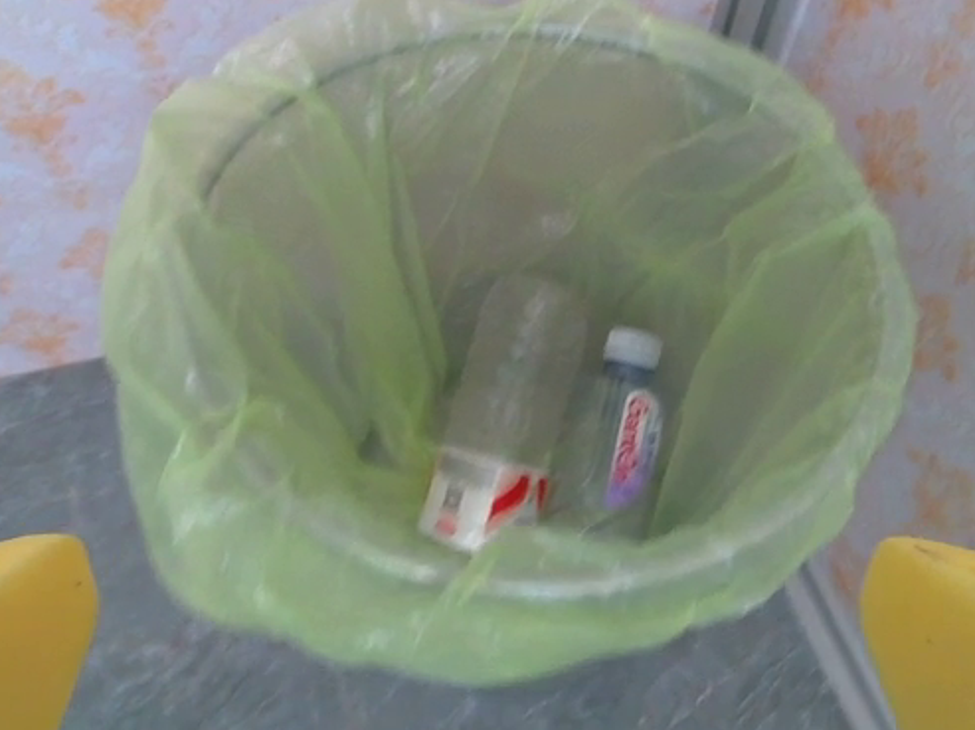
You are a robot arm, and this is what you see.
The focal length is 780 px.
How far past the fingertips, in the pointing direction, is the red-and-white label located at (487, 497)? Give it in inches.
Looks like 10.1 inches.
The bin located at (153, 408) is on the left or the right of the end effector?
The answer is left.
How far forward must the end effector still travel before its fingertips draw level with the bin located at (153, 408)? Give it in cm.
Close to 11.9 centimeters.
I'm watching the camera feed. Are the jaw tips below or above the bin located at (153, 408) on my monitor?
The jaw tips appear below the bin located at (153, 408) in the picture.
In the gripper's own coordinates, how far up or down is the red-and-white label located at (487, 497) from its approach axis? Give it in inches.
You'd move 8.5 inches down.
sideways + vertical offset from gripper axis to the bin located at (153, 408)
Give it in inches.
The gripper should go 3.8 inches left and 2.4 inches down.
